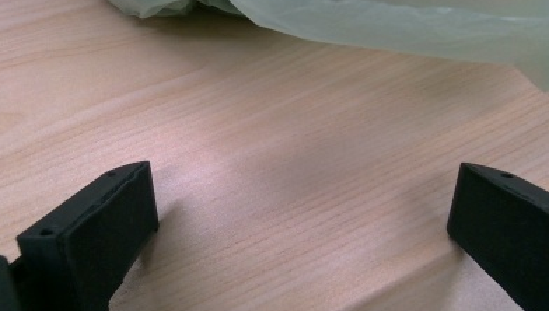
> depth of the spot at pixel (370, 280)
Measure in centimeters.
9.2 cm
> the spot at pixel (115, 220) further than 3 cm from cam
yes
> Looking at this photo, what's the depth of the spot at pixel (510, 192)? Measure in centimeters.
6.7 cm
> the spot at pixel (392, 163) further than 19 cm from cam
no
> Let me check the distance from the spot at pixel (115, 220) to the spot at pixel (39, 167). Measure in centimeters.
6.4 cm
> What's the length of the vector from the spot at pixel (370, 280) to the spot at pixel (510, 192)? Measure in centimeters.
4.5 cm
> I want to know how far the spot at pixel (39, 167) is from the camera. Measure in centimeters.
10.9 cm
